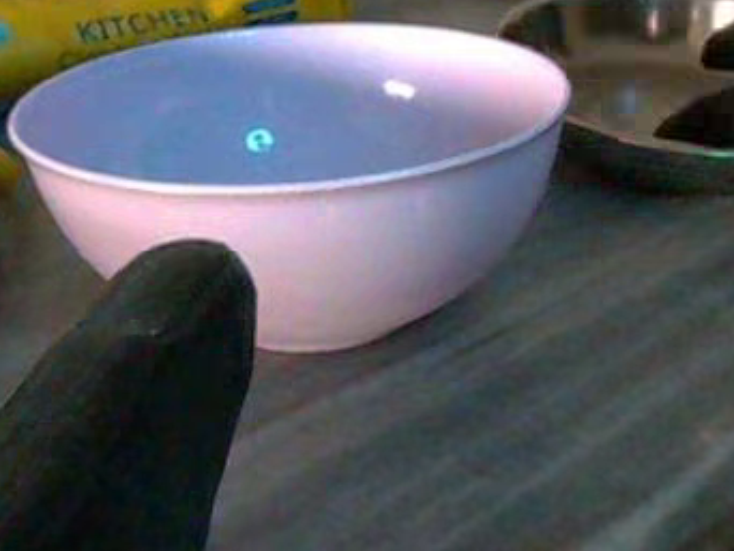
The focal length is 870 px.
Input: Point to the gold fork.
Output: No gold fork in view, so I can't say.
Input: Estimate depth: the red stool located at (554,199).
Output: I can't see the red stool here.
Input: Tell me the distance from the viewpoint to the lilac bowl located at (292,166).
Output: 282 mm
